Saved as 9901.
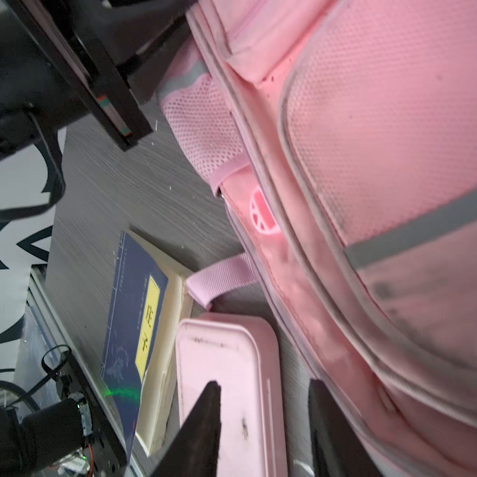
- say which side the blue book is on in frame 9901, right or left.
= left
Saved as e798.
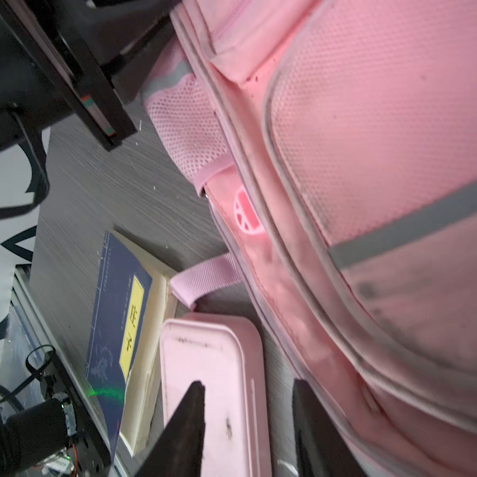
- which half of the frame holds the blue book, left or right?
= left
